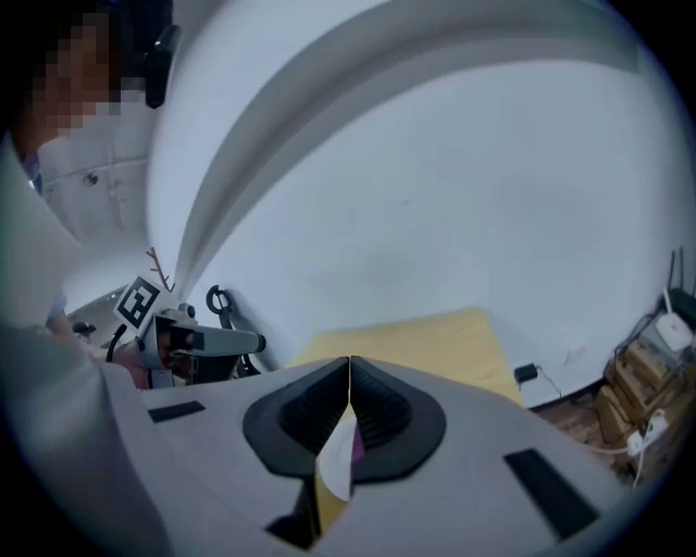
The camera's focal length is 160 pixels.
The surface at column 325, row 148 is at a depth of 41 centimeters.
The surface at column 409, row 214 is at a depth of 40 centimeters.
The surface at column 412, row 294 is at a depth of 47 centimeters.
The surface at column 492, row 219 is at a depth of 32 centimeters.
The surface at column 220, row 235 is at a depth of 78 centimeters.
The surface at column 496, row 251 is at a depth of 34 centimeters.
